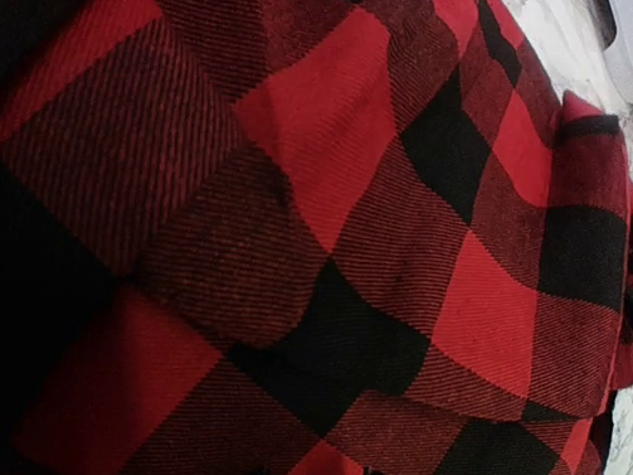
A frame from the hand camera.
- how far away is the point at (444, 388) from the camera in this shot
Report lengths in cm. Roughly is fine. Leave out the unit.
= 10
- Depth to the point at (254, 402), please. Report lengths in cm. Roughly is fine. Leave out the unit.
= 8
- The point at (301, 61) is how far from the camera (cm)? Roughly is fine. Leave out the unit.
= 7
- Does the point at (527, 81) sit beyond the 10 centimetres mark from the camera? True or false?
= true
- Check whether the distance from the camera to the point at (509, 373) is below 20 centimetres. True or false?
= true
